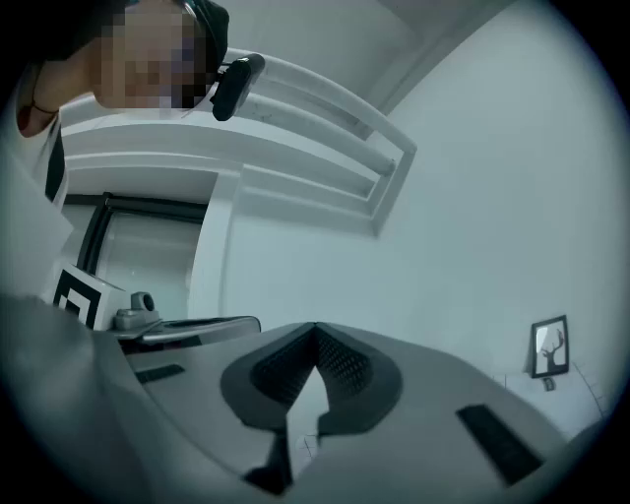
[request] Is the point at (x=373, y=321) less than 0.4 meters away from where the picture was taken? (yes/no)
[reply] No
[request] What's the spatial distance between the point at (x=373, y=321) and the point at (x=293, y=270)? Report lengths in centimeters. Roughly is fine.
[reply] 53 centimeters
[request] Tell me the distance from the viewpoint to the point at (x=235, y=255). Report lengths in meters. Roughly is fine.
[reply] 0.56 meters
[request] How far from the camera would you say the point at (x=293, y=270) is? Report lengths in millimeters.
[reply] 648 millimeters
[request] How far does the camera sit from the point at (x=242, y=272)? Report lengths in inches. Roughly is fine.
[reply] 22 inches
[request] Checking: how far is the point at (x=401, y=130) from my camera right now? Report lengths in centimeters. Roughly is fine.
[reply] 60 centimeters
